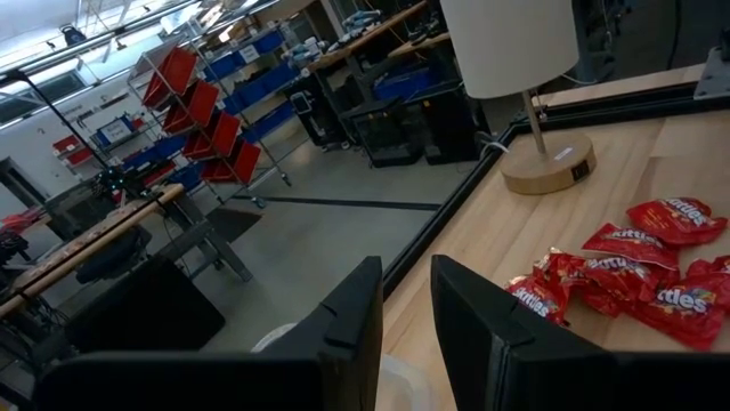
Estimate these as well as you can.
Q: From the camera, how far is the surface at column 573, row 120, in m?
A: 0.679 m.
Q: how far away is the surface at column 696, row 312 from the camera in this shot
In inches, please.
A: 12.1 in.
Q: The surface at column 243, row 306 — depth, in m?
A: 2.474 m.
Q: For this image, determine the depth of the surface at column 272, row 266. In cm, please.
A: 275.2 cm.
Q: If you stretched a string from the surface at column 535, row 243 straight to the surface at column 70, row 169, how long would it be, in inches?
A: 223.6 in.
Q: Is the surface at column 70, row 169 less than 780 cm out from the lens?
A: Yes.
